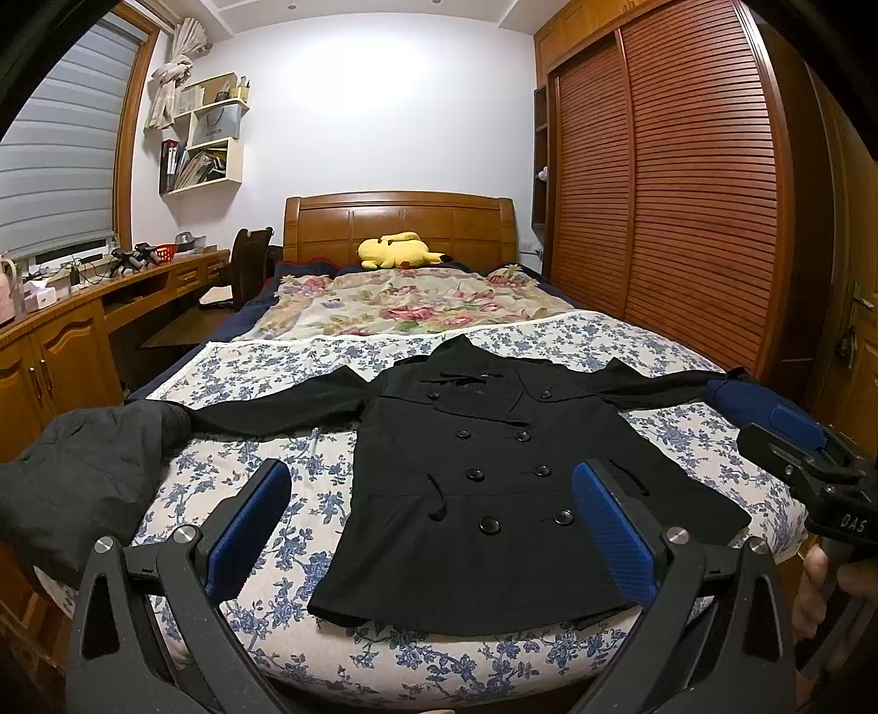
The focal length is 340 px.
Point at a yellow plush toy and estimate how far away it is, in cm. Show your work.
Pixel: (400, 249)
Opposite edges: (358, 253), (428, 248)
Size in the image = √((428 − 358)² + (253 − 248)²) = 70 px
Real size ≈ 38.8 cm
Depth = focal length × real size / size in the image = 340 × 38.8 / 70 = 188.5 cm
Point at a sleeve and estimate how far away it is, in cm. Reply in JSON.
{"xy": [333, 397], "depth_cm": 56.0}
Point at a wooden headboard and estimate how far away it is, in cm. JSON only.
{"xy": [473, 229], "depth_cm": 200.4}
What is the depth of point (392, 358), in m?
0.819
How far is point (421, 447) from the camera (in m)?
0.479
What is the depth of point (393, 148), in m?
1.826
